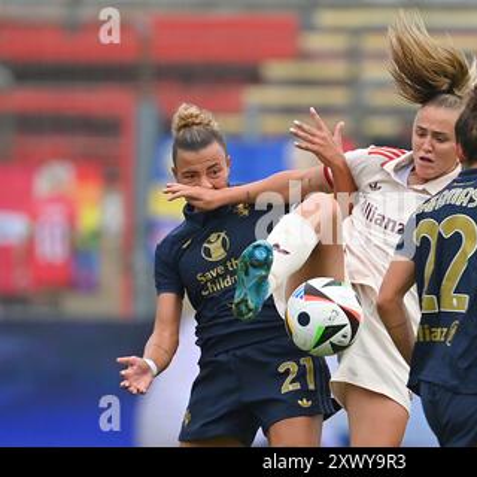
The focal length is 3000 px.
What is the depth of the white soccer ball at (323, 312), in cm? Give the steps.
Edge pixels: (323, 277), (323, 357)
Real span ≈ 28.8 cm
Span in pixels = 357 - 277 = 80 px
Depth = focal length * real span / span in pixels = 3000 * 28.8 / 80 = 1080.0 cm
